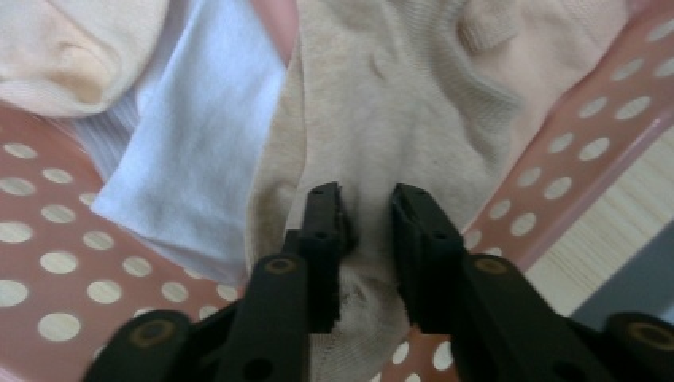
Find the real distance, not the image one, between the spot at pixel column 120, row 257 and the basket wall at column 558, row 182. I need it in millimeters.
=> Around 146 millimeters, point to point.
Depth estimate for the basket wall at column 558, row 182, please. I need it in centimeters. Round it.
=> Somewhere near 11 centimeters.
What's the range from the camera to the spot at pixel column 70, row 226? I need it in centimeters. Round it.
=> I'd say 11 centimeters.
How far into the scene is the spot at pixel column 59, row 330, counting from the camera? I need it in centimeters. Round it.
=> 9 centimeters.
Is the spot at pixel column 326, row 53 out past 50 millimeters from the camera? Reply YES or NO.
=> YES
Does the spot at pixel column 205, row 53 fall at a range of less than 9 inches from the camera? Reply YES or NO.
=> YES
